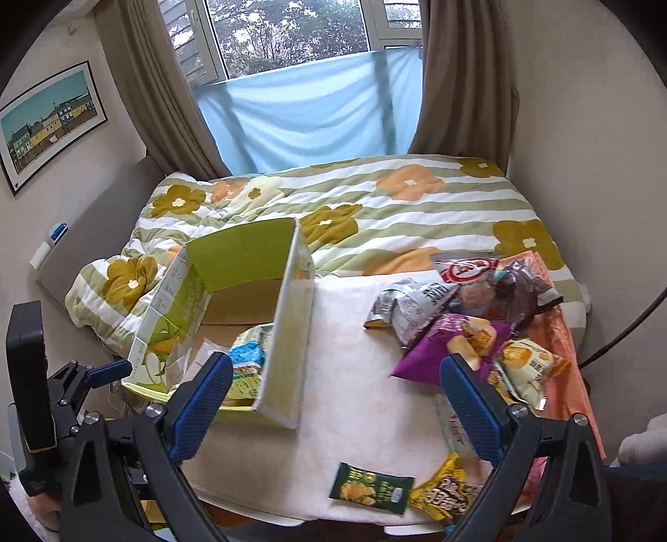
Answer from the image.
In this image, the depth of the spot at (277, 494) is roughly 0.248 m.
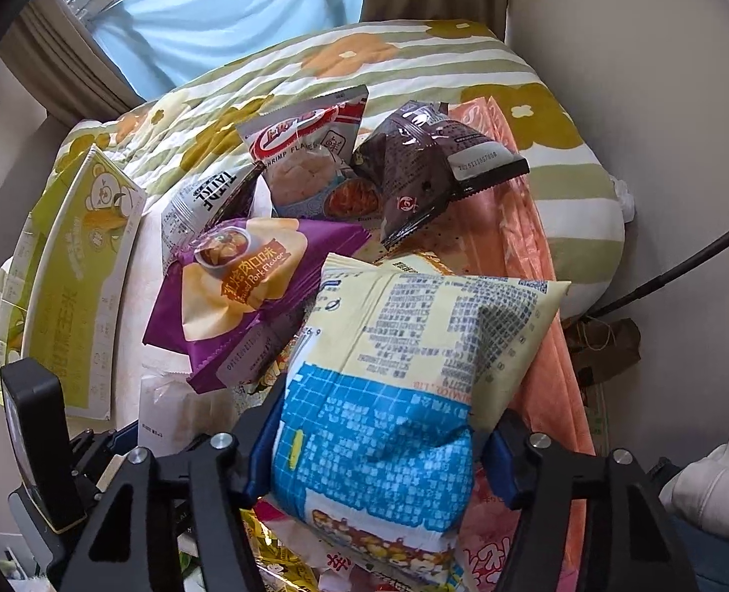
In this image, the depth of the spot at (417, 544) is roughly 0.058 m.
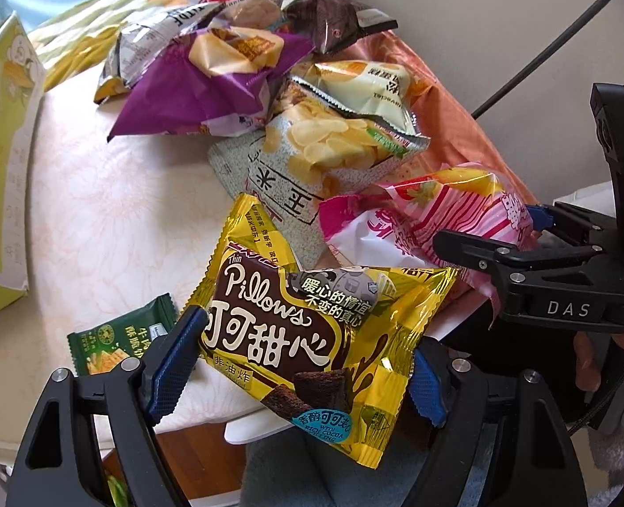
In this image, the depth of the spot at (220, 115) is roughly 0.147 m.
